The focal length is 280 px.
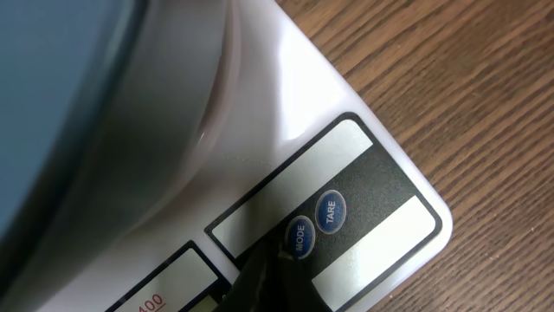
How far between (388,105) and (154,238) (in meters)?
0.107

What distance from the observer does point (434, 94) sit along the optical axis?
0.389 feet

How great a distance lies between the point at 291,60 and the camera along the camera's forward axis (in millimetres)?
102

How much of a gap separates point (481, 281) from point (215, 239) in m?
0.108

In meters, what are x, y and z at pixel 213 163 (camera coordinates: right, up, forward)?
(-0.023, -0.002, 0.101)

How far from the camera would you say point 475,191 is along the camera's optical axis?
0.115 m

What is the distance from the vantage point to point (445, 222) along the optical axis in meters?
0.102

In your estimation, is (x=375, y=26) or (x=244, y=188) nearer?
(x=244, y=188)

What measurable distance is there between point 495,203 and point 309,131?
0.084 m

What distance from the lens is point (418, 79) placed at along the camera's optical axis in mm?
119

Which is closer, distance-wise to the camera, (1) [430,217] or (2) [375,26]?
(1) [430,217]

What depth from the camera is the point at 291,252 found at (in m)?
0.102

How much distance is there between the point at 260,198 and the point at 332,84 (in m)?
0.049

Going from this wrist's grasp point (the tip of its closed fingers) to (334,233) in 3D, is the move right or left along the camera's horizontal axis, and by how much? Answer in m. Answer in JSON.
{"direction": "right", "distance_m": 0.021}

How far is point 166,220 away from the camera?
0.102 m

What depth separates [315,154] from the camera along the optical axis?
10.1 cm

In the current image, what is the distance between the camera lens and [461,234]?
115 mm

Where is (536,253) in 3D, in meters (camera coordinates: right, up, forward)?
(0.104, -0.039, 0.112)

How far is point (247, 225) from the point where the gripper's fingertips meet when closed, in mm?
15

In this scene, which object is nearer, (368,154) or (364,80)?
(368,154)

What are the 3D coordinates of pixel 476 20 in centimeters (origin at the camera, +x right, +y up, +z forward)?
(8.4, 5.8, 11.8)

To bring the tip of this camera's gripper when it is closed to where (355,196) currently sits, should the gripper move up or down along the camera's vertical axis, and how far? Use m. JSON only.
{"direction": "up", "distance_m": 0.019}

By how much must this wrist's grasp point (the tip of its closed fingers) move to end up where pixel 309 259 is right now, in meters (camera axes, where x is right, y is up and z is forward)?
(0.012, -0.004, 0.007)

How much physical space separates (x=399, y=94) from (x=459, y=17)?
0.042 metres

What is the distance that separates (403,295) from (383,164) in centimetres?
5.9
